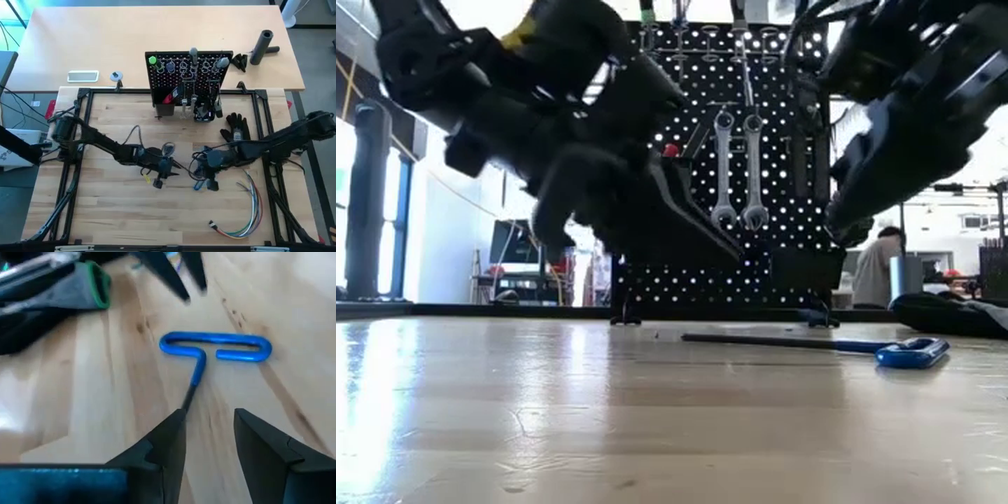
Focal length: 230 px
**Would moving the gripper 50 mm in its pointing direction leave it still before the hex key seen at [240, 355]?
[1] Yes [2] No**
[1]

**Within 10 mm, is the end effector aimed at the hex key seen at [240, 355]?
[1] Yes [2] No**
[2]

